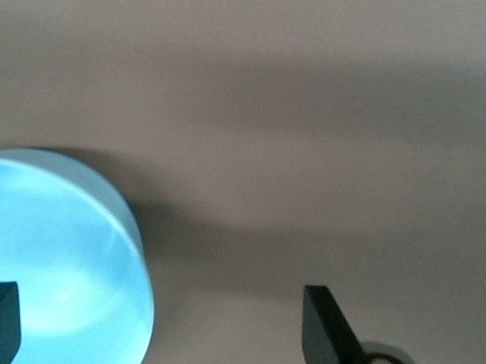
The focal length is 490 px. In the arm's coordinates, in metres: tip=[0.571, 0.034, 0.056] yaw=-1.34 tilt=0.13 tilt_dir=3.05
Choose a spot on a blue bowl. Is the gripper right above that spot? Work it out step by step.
Blue bowl: pixel (28, 217)
Where the gripper would land: (177, 221)
Gap right in the picture ≈ -0.067 m
Gap up in the picture ≈ 0.003 m
Picture right, in the arm's axes = (cos(yaw), sin(yaw)) = (cos(-1.34), sin(-1.34)) = (0.229, -0.973)
Picture up, in the arm's axes = (-sin(yaw), cos(yaw)) = (0.973, 0.229)
Move = gap right * picture right + gap up * picture up = -0.067 * (0.229, -0.973) + 0.003 * (0.973, 0.229) = (-0.012, 0.066) m
Goal = tip + move = (0.571, 0.034) + (-0.012, 0.066) = (0.559, 0.100) m
Distance to move = sqrt((-0.012)^2 + 0.066^2) = 0.067 m
Lined up (within 0.02 m)? 0.067 >= 0.02, so no
